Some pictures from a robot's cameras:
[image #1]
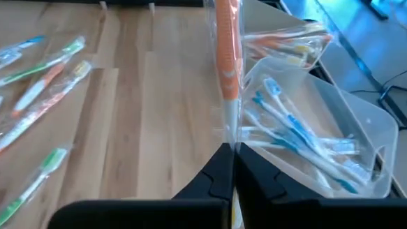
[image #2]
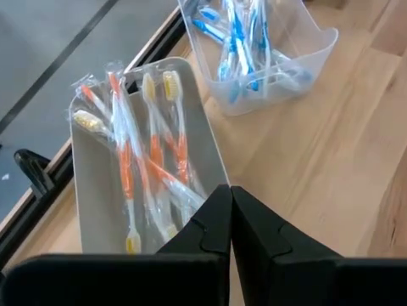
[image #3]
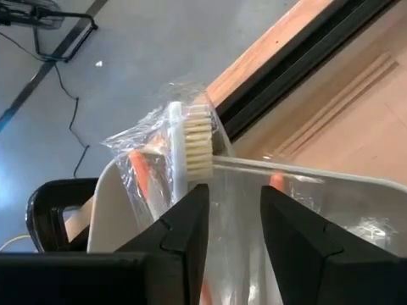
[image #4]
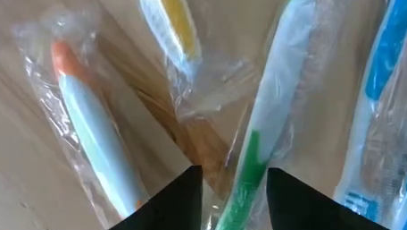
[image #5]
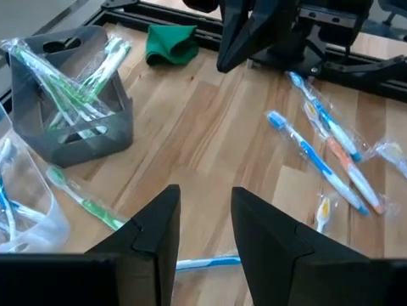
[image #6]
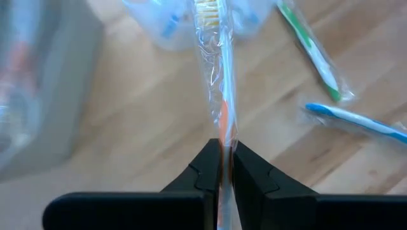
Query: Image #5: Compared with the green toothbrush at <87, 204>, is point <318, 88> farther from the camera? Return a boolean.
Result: True
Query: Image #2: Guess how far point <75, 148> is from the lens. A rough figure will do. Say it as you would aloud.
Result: Twenty-seven centimetres.
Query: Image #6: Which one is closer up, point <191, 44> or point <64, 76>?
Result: Point <64, 76>.
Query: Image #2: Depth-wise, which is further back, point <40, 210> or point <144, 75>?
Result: Point <40, 210>.
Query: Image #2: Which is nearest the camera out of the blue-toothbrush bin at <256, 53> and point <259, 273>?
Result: Point <259, 273>.
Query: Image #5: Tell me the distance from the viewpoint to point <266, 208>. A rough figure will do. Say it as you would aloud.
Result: Nine centimetres.
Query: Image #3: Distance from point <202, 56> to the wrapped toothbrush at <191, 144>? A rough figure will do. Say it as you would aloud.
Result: One hundred thirteen centimetres.
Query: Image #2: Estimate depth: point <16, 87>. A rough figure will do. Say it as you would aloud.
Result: One hundred sixty-eight centimetres.
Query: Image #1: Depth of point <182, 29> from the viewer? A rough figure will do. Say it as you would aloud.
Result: Forty-nine centimetres.
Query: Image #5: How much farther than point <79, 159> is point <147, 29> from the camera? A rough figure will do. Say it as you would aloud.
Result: Nineteen centimetres.
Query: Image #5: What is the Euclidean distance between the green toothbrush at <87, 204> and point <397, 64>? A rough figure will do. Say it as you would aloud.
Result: Forty-nine centimetres.
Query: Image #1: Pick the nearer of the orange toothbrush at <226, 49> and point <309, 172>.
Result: The orange toothbrush at <226, 49>.
